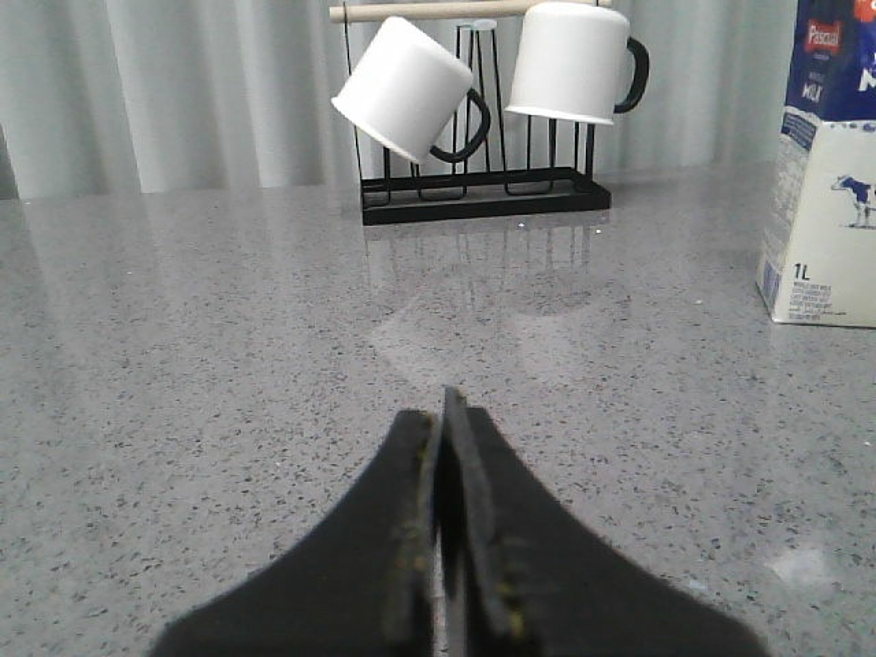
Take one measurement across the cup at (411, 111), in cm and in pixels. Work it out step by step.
Real size ~ 8.7 cm
Opposite edges: (386, 147), (452, 55)
Apparent size = sqrt((452 - 386)**2 + (147 - 55)**2) = 113 px
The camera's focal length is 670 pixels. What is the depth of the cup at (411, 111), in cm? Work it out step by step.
Distance = focal length * real size / apparent size = 670 * 8.7 / 113 = 51.6 cm
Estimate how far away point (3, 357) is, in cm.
37.5
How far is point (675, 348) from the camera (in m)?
0.350
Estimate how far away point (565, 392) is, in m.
0.314
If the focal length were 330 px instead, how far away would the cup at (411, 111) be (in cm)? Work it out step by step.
Distance = focal length * real size / apparent size = 330 * 8.7 / 113 = 25.4 cm
